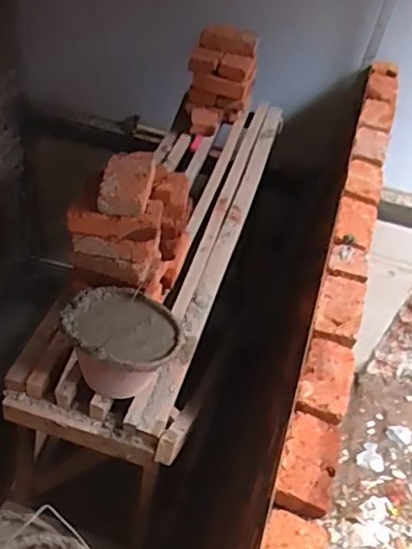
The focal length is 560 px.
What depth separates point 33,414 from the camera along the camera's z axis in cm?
120.1

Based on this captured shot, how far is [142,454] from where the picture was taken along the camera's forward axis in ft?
3.87

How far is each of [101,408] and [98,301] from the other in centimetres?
23.4

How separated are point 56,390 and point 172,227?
0.46 meters

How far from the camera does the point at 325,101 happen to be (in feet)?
8.27

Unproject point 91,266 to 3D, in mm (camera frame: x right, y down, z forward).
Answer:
(-264, -15, 1292)

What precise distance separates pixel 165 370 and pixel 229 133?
1.18m

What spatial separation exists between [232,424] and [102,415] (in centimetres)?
92.8

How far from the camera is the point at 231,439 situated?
2000 mm

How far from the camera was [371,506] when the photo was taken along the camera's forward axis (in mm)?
2556

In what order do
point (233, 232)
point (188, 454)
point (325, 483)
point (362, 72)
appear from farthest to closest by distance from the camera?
point (362, 72) → point (188, 454) → point (233, 232) → point (325, 483)

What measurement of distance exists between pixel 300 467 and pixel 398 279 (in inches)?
77.17

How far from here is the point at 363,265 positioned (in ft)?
4.89

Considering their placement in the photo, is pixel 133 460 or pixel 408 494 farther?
pixel 408 494

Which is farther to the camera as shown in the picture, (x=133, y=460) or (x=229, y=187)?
(x=229, y=187)

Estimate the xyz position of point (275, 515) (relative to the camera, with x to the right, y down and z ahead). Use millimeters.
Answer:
(122, 415, 939)

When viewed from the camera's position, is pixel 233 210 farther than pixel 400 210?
No

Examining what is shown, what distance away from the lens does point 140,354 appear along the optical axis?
1.13 m

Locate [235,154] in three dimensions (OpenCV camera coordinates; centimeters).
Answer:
(8.7, -39.1, 208.0)

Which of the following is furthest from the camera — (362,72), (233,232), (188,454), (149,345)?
(362,72)

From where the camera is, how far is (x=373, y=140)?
6.392 feet

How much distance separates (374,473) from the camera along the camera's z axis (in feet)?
8.92

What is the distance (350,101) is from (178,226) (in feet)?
4.50
